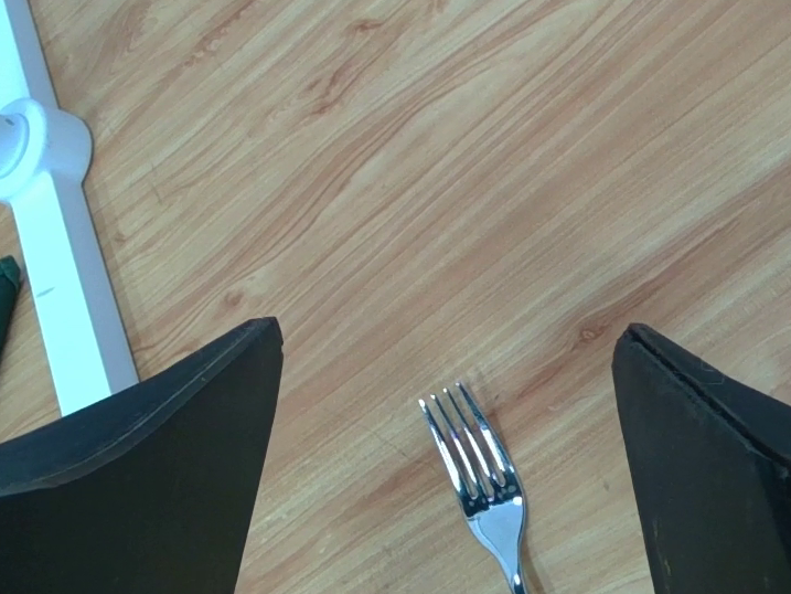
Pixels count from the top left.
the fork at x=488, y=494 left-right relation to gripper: right
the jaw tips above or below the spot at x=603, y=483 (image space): above
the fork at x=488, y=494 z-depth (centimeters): 24.8
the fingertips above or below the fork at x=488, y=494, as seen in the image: above
